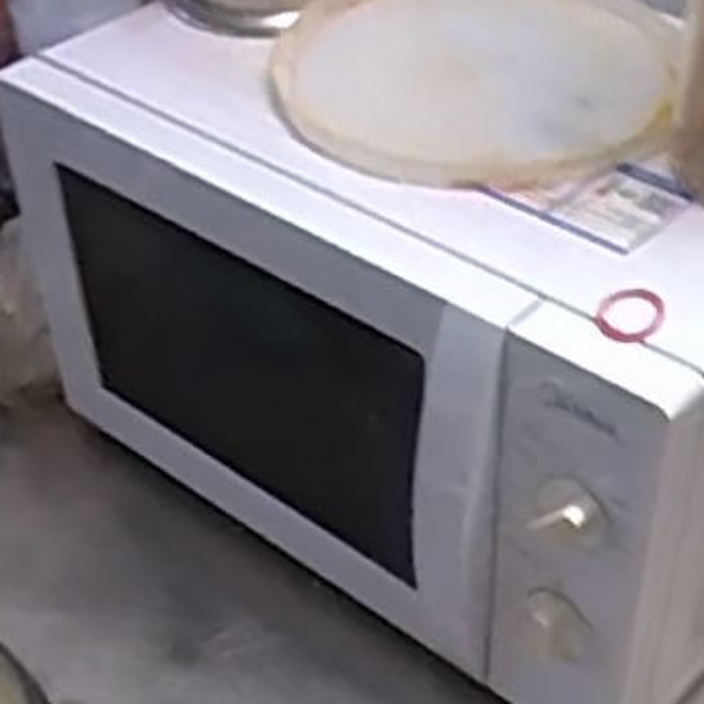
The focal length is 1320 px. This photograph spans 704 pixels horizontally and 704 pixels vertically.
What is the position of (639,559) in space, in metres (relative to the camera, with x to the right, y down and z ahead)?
(0.123, 0.088, 0.556)

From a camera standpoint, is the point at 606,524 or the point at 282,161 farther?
the point at 282,161

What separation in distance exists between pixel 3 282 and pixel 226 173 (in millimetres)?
233

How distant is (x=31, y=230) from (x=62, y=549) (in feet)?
0.635

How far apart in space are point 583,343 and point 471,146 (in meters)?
0.184

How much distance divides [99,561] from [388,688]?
187 millimetres

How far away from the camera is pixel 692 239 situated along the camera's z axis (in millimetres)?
585

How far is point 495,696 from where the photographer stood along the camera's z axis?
2.266ft

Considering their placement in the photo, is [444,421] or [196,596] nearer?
[444,421]

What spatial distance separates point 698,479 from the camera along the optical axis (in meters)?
0.546

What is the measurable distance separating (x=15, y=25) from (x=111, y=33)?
302 millimetres

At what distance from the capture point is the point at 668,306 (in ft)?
1.800

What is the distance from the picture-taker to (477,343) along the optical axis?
0.554 metres

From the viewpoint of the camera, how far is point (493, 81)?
70.1cm

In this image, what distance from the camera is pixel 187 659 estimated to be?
72.7 cm

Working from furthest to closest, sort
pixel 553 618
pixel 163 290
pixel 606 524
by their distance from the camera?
pixel 163 290 > pixel 553 618 > pixel 606 524

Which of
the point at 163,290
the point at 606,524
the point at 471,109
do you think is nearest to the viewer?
the point at 606,524

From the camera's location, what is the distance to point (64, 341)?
2.767 ft

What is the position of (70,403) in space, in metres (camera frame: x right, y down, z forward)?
(-0.181, 0.034, 0.860)

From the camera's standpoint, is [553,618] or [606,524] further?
[553,618]

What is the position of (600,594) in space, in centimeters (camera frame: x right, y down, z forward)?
(11.2, 10.9, 58.9)

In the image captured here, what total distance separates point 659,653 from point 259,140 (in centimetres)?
32.9

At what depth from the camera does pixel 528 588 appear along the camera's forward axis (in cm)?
61.1
